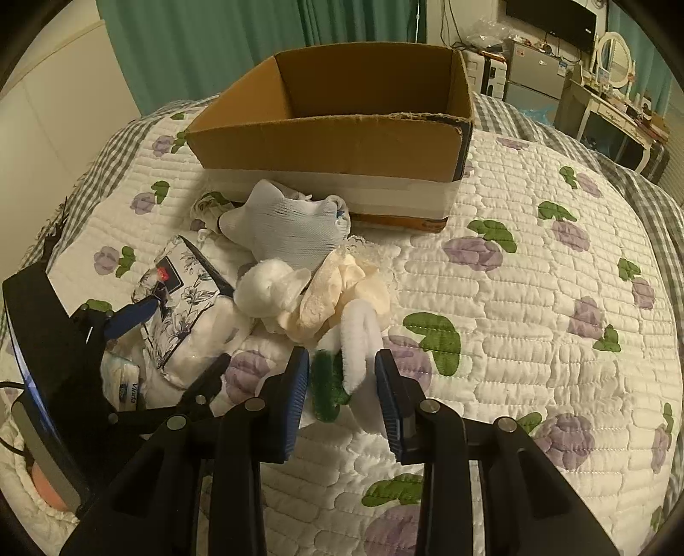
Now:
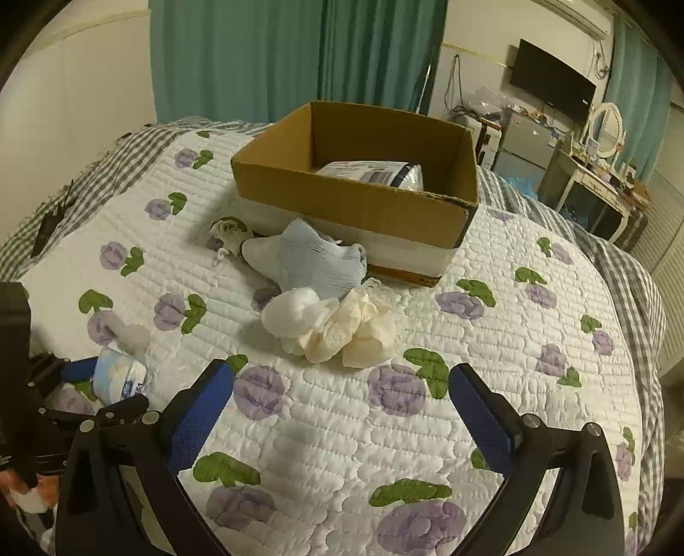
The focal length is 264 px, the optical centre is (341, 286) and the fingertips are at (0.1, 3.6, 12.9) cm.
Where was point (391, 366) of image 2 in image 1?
[388, 338]
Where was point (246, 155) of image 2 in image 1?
[201, 126]
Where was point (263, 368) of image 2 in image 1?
[250, 353]
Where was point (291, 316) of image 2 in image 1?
[258, 295]
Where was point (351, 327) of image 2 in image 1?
[331, 297]
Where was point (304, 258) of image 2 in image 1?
[270, 224]
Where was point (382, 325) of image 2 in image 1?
[371, 289]
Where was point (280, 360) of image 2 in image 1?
[265, 342]
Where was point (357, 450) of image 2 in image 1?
[352, 440]
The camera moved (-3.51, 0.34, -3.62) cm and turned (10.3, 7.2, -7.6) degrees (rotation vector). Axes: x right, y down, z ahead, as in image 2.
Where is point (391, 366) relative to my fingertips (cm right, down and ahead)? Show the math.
Same point in image 1: (388, 338)
Lens distortion: small
With the camera's turn undone = (388, 338) rotated by (-10.3, -7.2, 7.6) degrees = (345, 392)
Parallax in x = 345 - 391 = -46 px
Pixels from centre = 345 - 341 = 4 px
Depth = (focal length * move right - pixels from centre * move ahead) / parallax = (264 * (-3.51) - 4 * (-3.62)) / (-46) = (-926.64 - (-14.48)) / (-46) = -912.16 / (-46) = 19.8 cm
Right of the camera ~ 3.9 cm
Down from the camera ~ 6.3 cm
From the fingertips = (right, down, depth) - fingertips = (3.9, 6.3, 19.8) - (0.1, 3.6, 12.9) = (3.8, 2.7, 6.9) cm
Between the fingers? no
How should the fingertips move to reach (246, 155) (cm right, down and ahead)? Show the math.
Same point in image 1: (201, 126)
Lens distortion: too large to triangulate
Depth ~ 21.8 cm
Right of the camera ~ -9.1 cm
Down from the camera ~ -12.5 cm
From the fingertips = (right, down, depth) - fingertips = (-9.1, -12.5, 21.8) - (0.1, 3.6, 12.9) = (-9.2, -16.1, 8.9) cm
Between the fingers? no
